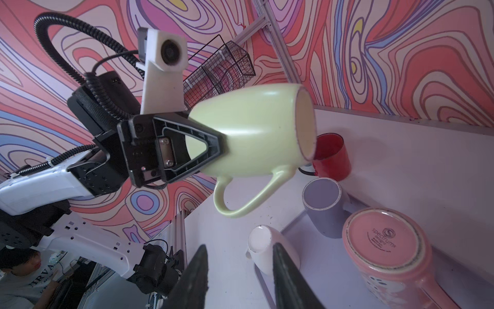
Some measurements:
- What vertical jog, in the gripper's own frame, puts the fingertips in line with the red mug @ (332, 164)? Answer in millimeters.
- down by 115 millimeters
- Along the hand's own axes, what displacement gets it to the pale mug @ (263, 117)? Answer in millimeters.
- right by 21 millimeters; up by 53 millimeters; forward by 64 millimeters
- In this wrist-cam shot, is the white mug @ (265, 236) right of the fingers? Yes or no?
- yes
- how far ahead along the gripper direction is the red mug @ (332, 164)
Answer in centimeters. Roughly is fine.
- 29 centimeters
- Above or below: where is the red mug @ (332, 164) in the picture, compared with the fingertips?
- above
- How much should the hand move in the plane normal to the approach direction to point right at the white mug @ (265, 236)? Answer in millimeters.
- right by 56 millimeters; down by 189 millimeters
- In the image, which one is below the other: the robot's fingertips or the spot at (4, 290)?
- the spot at (4, 290)
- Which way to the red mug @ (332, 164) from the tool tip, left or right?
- right
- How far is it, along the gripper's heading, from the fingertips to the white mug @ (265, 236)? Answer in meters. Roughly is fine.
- 0.16 meters
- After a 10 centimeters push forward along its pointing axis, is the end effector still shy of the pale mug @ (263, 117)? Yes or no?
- no
